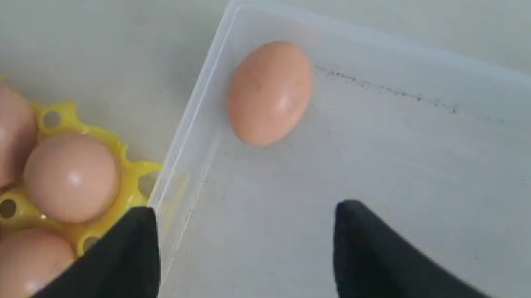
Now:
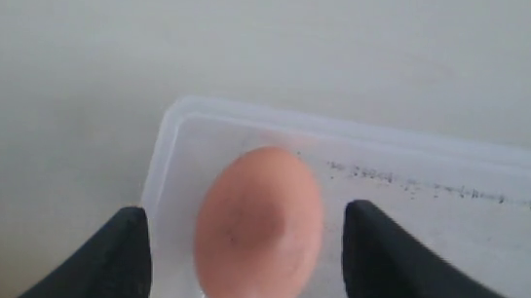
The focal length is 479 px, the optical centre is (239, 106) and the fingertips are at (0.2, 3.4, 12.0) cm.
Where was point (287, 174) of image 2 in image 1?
[295, 57]
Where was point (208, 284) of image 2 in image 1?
[233, 116]
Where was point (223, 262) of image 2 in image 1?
[247, 101]
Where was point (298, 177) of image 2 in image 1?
[302, 57]
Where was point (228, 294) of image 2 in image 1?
[246, 121]
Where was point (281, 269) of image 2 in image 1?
[282, 110]
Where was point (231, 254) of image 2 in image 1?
[253, 96]
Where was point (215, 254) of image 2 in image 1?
[243, 96]
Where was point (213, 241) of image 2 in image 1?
[243, 88]
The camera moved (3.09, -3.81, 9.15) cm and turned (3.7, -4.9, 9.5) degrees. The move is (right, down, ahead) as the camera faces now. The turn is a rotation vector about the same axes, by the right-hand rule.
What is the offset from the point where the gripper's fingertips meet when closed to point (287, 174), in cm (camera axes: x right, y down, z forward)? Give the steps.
Same point in image 1: (295, 57)
Lens distortion: small
Corrected for the turn = (295, 57) rotated by (-3.7, 4.9, -9.5) degrees = (330, 76)
Disparity in y = 76 - 174 = -98 px
Pixels from centre = 76 - 106 = -30 px
Depth = (focal length * move down - pixels from centre * move ahead) / disparity = (479 * (-3.81) - (-30) * 9.15) / (-98) = (-1824.99 - (-274.5)) / (-98) = -1550.49 / (-98) = 15.8 cm
Right of the camera = (x - centre x) * depth / focal length = (287 - 239) * 15.8 / 479 = 1.6 cm
Down from the camera = (y - centre y) * depth / focal length = (174 - 106) * 15.8 / 479 = 2.2 cm
Offset = (right, down, depth) - fingertips = (1.6, 2.2, 15.8) - (0.2, 3.4, 12.0) = (1.4, -1.2, 3.8) cm
Would closing now pinch that exact spot? no
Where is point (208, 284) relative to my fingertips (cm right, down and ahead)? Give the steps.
Same point in image 1: (233, 116)
Lens distortion: small
Corrected for the turn = (233, 116) rotated by (-3.7, 4.9, -9.5) degrees = (278, 144)
Disparity in y = 144 - 284 = -140 px
Pixels from centre = 144 - 106 = 38 px
Depth = (focal length * move down - pixels from centre * move ahead) / disparity = (479 * (-3.81) - 38 * 9.15) / (-140) = (-1824.99 - 347.7) / (-140) = -2172.69 / (-140) = 15.5 cm
Right of the camera = (x - centre x) * depth / focal length = (208 - 239) * 15.5 / 479 = -1.0 cm
Down from the camera = (y - centre y) * depth / focal length = (284 - 106) * 15.5 / 479 = 5.8 cm
Offset = (right, down, depth) - fingertips = (-1.0, 5.8, 15.5) - (0.2, 3.4, 12.0) = (-1.2, 2.4, 3.5) cm
Would closing now pinch that exact spot? no
